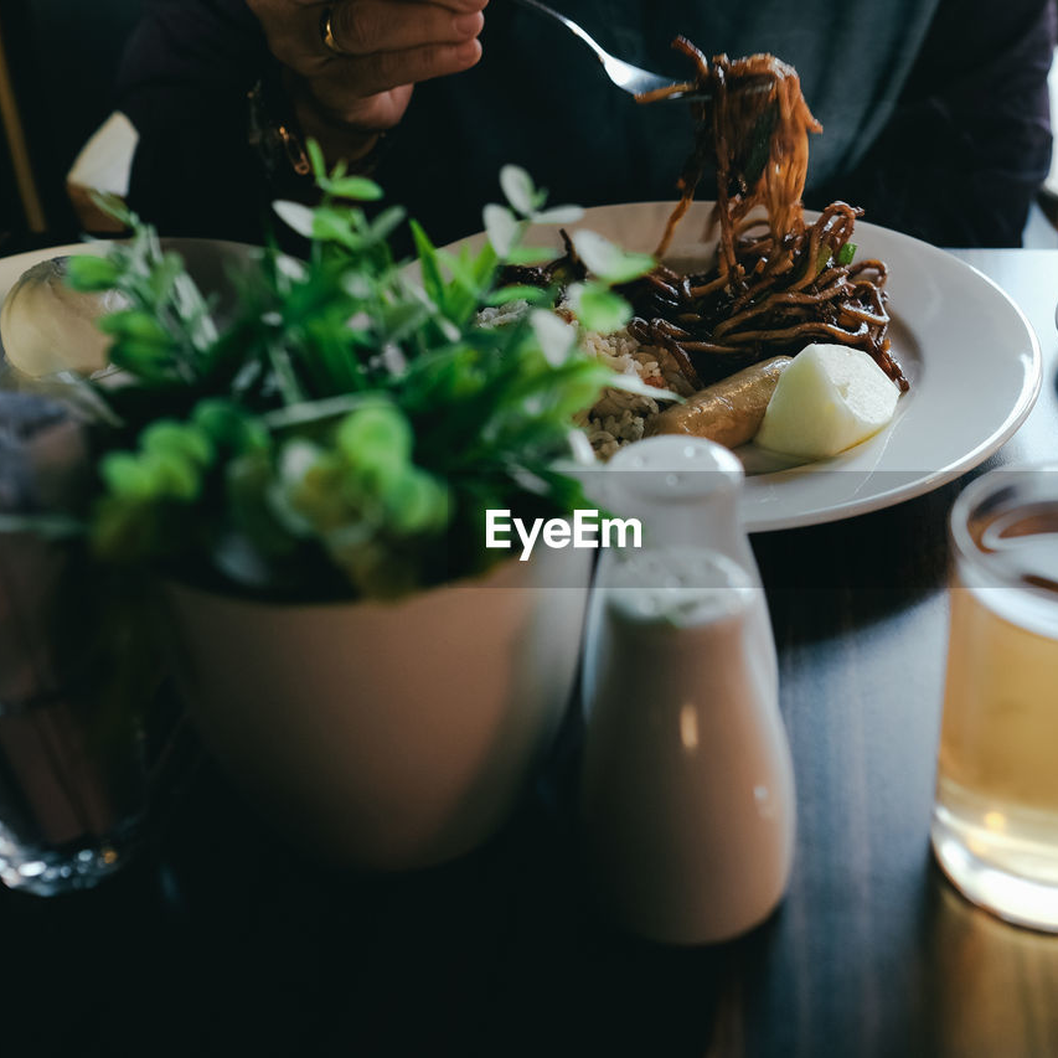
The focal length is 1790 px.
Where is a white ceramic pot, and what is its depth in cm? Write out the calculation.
Pixel: (388, 705)
Edges: (200, 733), (572, 679)
Size in the image = √((572 − 200)² + (733 − 679)²) = 376 px
Actual size ≈ 9.2 cm
Distance from the camera = focal length × actual size ÷ size in the image = 1790 × 9.2 ÷ 376 = 43.8 cm
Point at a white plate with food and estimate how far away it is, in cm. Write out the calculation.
Pixel: (928, 350)
Edges: (465, 241), (1013, 431)
Size in the image = √((1013 − 465)² + (431 − 241)²) = 580 px
Actual size ≈ 23.6 cm
Distance from the camera = focal length × actual size ÷ size in the image = 1790 × 23.6 ÷ 580 = 72.8 cm
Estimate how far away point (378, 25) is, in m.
0.809
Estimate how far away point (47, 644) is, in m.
0.431
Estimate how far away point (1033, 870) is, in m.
0.457
